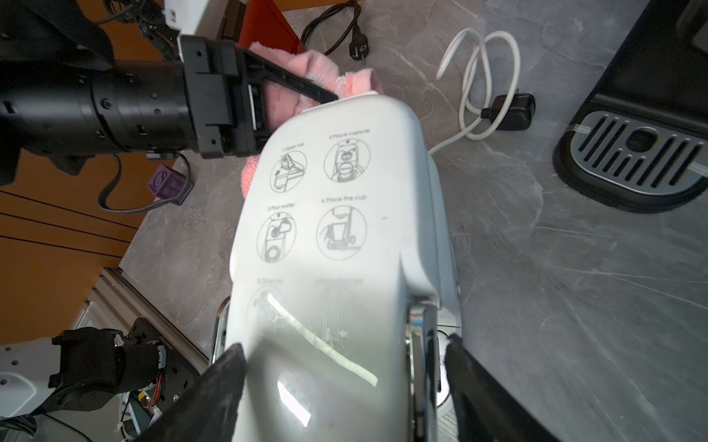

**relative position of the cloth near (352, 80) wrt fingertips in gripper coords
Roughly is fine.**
0 inches right, 4 inches up, 6 inches forward

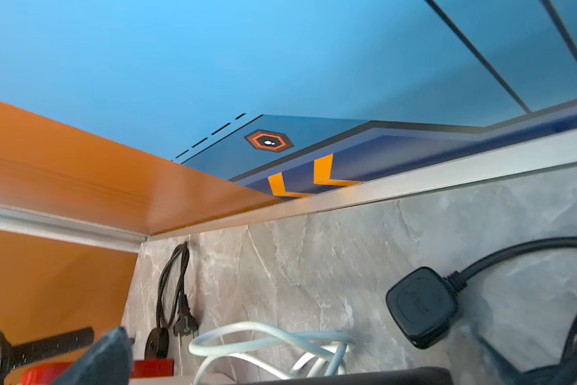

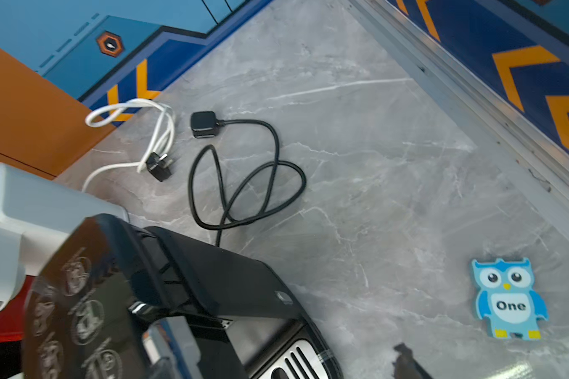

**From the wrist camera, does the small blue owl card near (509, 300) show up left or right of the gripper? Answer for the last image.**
right

